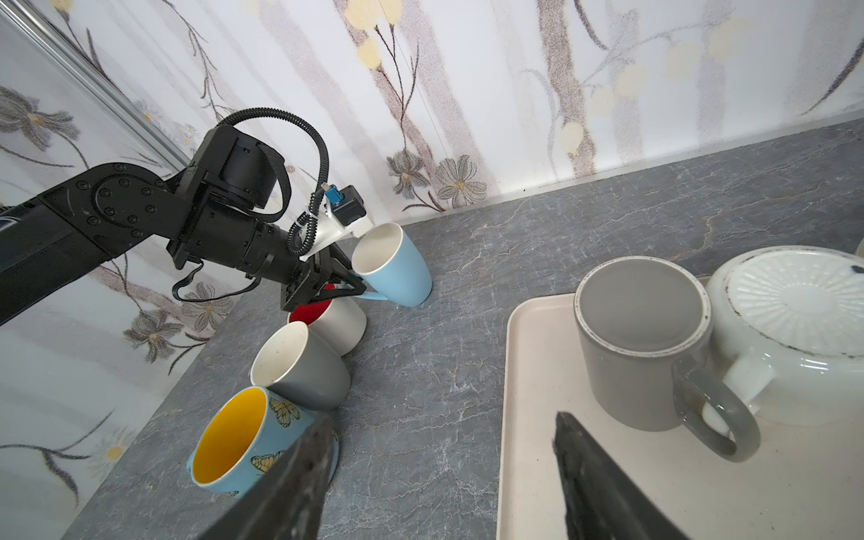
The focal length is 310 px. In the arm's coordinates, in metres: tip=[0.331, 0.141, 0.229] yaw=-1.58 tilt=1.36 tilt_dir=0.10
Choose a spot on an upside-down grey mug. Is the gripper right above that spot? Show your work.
Upside-down grey mug: at (640, 336)
Where the gripper would land: below the picture
Error right in the picture ~ 0.085 m
Error up in the picture ~ 0.073 m
Picture right, in the arm's axes = (cos(yaw), sin(yaw)) = (cos(-1.58), sin(-1.58)) = (-0.009, -1.000)
Picture up, in the arm's axes = (-sin(yaw), cos(yaw)) = (1.000, -0.009)
Move = error right * picture right + error up * picture up = 0.085 * (-0.009, -1.000) + 0.073 * (1.000, -0.009) = (0.072, -0.086) m
Goal = tip + move = (0.331, 0.141) + (0.072, -0.086) = (0.403, 0.055) m
Length of the move = sqrt(0.072**2 + (-0.086)**2) = 0.112 m
Lined up (within 0.02 m)? 0.112 >= 0.02, so no
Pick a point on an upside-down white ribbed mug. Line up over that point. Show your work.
Upside-down white ribbed mug: at (794, 317)
Where the gripper would land: below the picture
Error right in the picture ~ 0.169 m
Error up in the picture ~ 0.075 m
Picture right, in the arm's axes = (cos(yaw), sin(yaw)) = (cos(-1.58), sin(-1.58)) = (-0.009, -1.000)
Picture up, in the arm's axes = (-sin(yaw), cos(yaw)) = (1.000, -0.009)
Move = error right * picture right + error up * picture up = 0.169 * (-0.009, -1.000) + 0.075 * (1.000, -0.009) = (0.073, -0.170) m
Goal = tip + move = (0.331, 0.141) + (0.073, -0.170) = (0.404, -0.029) m
Length of the move = sqrt(0.073**2 + (-0.170)**2) = 0.185 m
Already lined up (within 0.02 m)? 0.185 >= 0.02, so no
